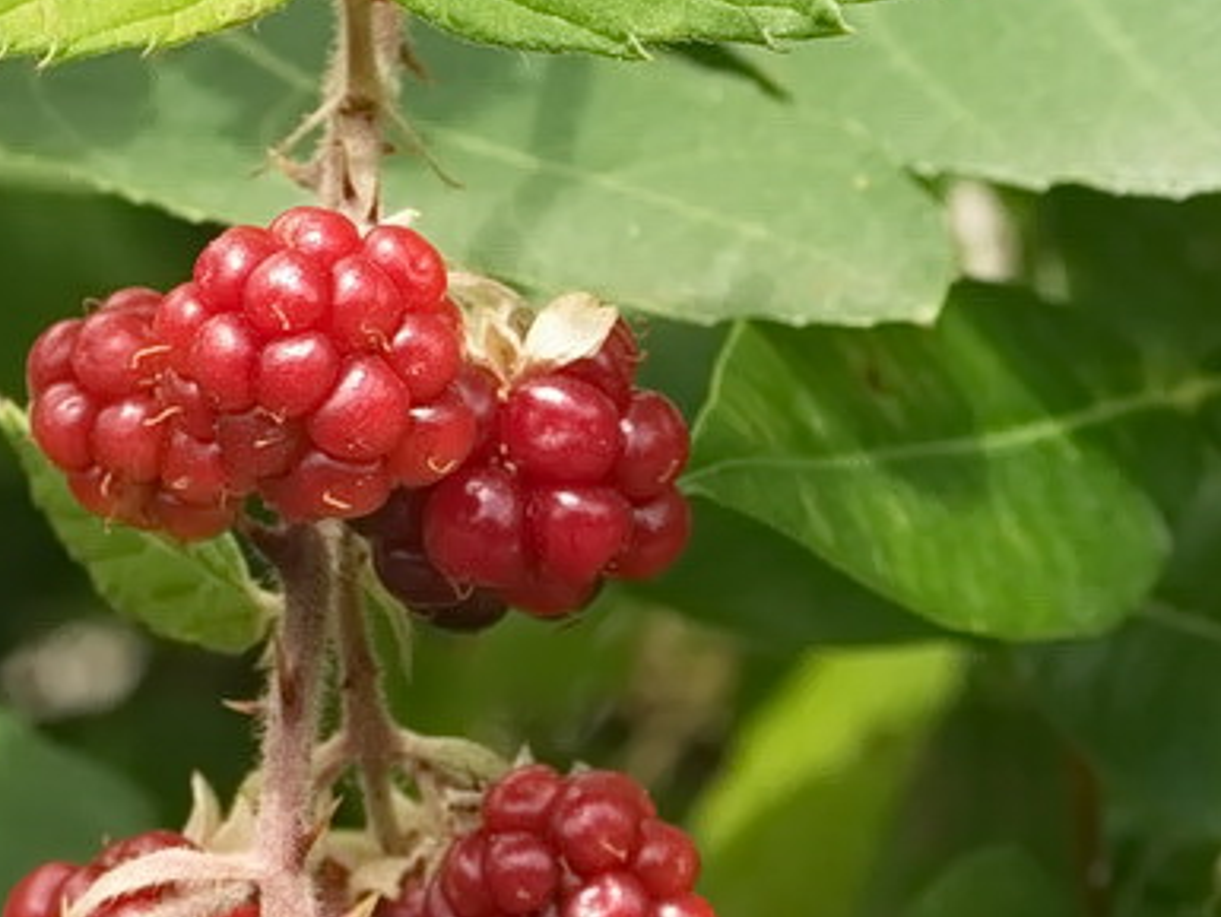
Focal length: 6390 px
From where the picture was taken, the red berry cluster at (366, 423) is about 255 mm away.
